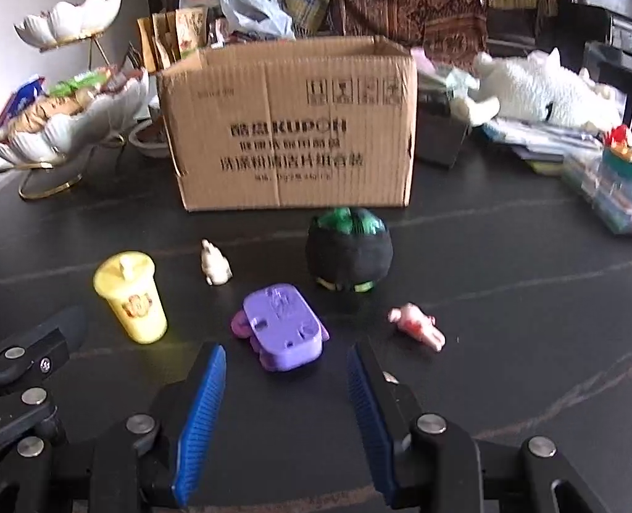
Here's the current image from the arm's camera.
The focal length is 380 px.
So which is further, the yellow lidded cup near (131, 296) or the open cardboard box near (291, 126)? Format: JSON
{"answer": "open cardboard box"}

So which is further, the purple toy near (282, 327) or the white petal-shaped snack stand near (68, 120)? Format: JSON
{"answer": "white petal-shaped snack stand"}

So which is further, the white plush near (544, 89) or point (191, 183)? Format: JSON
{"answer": "white plush near (544, 89)"}

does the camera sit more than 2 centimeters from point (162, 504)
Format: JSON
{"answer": true}

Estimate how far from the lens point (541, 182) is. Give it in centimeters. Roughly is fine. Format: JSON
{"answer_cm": 41}

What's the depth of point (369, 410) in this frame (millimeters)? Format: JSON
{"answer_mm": 90}

